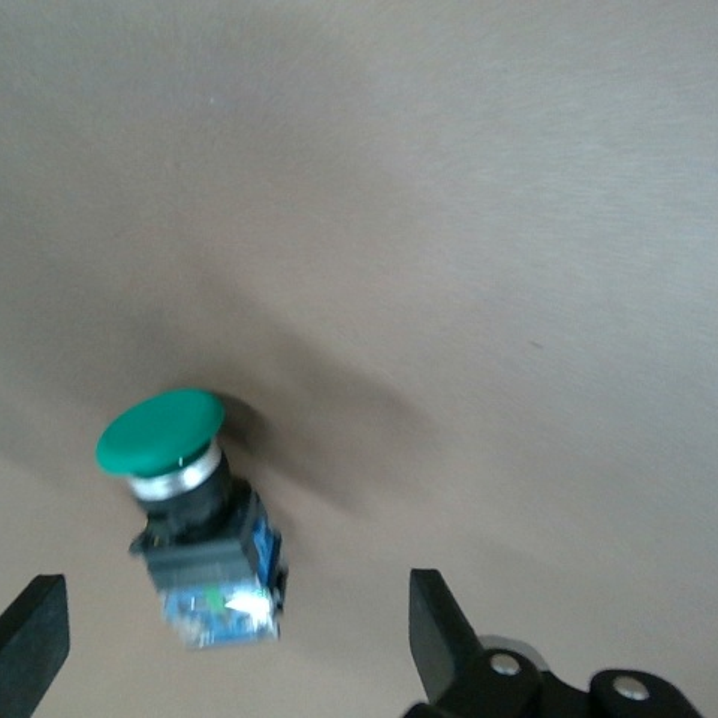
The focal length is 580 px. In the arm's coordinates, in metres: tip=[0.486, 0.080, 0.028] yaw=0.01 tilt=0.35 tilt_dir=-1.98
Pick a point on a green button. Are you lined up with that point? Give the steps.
Green button: at (187, 518)
Going straight down, the gripper lands at: (251, 549)
Offset right in the picture ~ -0.019 m
Offset up in the picture ~ 0.012 m
Picture right, in the arm's axes = (cos(yaw), sin(yaw)) = (cos(0.01), sin(0.01)) = (1.000, 0.010)
Picture up, in the arm's axes = (-sin(yaw), cos(yaw)) = (-0.010, 1.000)
Move = offset right * picture right + offset up * picture up = -0.019 * (1.000, 0.010) + 0.012 * (-0.010, 1.000) = (-0.019, 0.012) m
Goal = tip + move = (0.486, 0.080) + (-0.019, 0.012) = (0.467, 0.092) m
Length of the move = sqrt((-0.019)**2 + 0.012**2) = 0.022 m
Lined up (within 0.02 m)? 0.022 >= 0.02, so no
